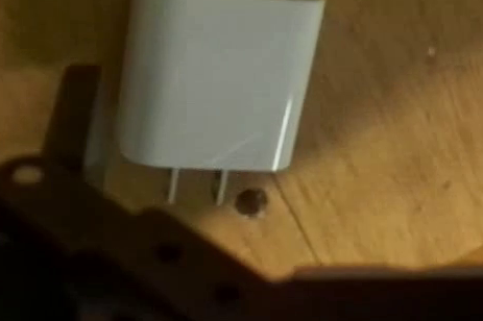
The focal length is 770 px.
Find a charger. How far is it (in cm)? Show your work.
Position in the image: (225, 22)
Edges: (123, 75), (303, 97)
Span in pixels = sqrt((303 - 123)**2 + (97 - 75)**2) = 181 px
Real span ~ 4.0 cm
Distance from the camera = focal length * real span / span in pixels = 770 * 4.0 / 181 = 17.0 cm
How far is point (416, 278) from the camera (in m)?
0.095
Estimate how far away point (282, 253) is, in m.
0.228
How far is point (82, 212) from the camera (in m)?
0.102
